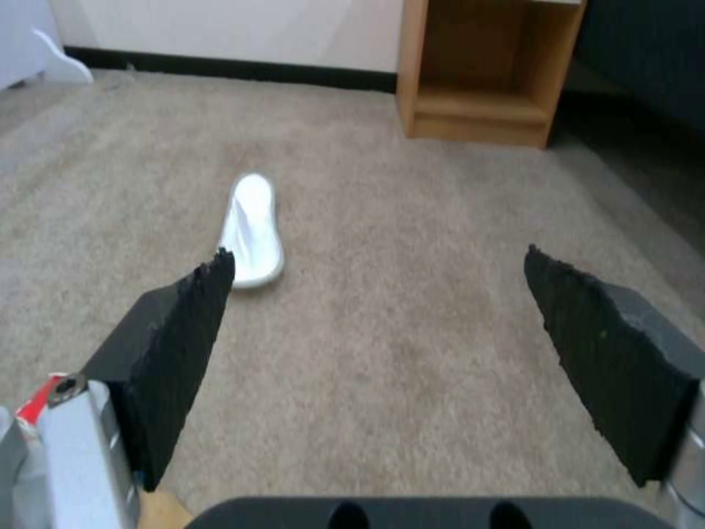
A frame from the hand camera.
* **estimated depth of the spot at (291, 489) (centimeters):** 38
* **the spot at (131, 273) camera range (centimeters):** 57
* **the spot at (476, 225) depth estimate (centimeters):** 73
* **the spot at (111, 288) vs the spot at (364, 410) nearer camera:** spot at (364, 410)
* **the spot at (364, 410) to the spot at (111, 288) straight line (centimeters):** 41
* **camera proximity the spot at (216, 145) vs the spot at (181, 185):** spot at (181, 185)
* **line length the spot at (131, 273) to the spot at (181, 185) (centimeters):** 23
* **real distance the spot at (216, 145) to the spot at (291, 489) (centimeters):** 71
